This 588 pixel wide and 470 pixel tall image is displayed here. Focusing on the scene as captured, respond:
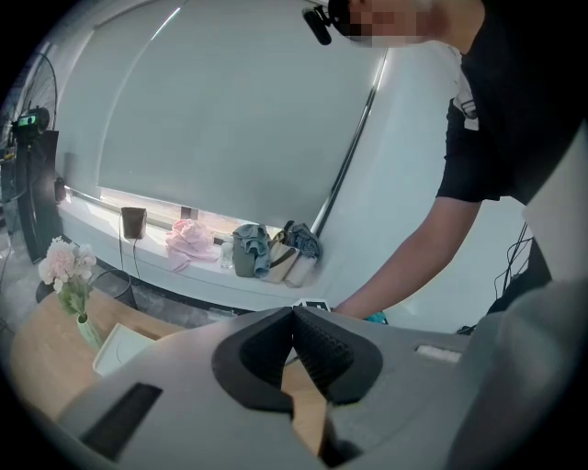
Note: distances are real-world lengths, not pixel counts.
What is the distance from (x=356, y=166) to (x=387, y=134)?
0.26 metres

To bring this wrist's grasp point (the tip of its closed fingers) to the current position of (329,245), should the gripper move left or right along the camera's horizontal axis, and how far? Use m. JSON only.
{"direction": "right", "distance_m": 0.222}

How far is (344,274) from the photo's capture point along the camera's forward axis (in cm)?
87.7

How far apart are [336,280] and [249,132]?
1076 millimetres

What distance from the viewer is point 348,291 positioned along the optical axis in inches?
36.12

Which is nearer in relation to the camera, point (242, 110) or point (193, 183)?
point (242, 110)

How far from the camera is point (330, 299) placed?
93.6 cm

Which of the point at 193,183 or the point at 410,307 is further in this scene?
the point at 410,307

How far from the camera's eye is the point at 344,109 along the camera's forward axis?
70.4 cm

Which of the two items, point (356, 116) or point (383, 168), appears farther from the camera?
point (356, 116)

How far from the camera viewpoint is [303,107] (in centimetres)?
67.0

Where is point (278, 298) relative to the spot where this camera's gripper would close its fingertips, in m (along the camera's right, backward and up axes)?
(-0.105, -0.771, -0.381)

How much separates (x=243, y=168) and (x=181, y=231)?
21.70 inches

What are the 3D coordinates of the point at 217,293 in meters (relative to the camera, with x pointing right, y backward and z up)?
(-0.485, -0.785, -0.378)

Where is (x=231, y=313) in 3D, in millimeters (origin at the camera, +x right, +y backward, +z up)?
(-446, -884, -577)

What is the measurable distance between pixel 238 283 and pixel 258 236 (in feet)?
1.04

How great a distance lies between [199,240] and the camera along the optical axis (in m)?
0.78

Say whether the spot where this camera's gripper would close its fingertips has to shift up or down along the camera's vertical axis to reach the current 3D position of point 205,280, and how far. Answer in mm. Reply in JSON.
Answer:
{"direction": "down", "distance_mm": 224}

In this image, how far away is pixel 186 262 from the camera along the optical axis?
66.5cm

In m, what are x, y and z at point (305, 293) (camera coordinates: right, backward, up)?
(0.083, -0.899, -0.401)

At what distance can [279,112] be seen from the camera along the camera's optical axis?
0.66 m

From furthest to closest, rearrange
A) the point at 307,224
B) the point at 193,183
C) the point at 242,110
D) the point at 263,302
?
the point at 307,224
the point at 263,302
the point at 193,183
the point at 242,110

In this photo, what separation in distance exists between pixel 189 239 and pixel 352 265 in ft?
3.45

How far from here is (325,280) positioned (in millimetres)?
873

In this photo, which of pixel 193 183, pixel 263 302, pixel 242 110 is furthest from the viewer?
pixel 263 302

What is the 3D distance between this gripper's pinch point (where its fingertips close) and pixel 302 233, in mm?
739

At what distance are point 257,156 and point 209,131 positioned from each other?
33.0cm
